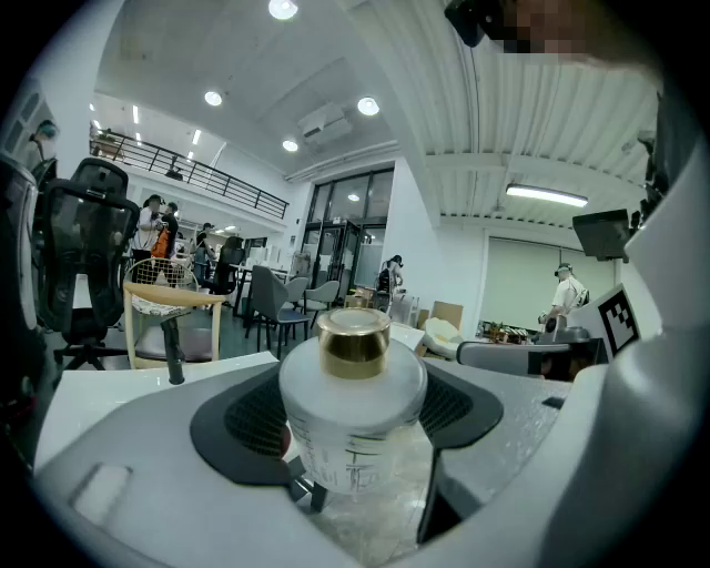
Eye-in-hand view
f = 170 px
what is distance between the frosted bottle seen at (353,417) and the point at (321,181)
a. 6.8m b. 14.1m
a
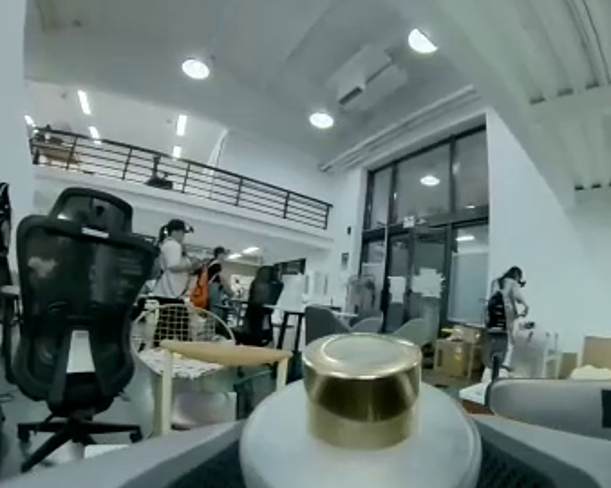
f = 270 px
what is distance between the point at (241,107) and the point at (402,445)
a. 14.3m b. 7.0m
b
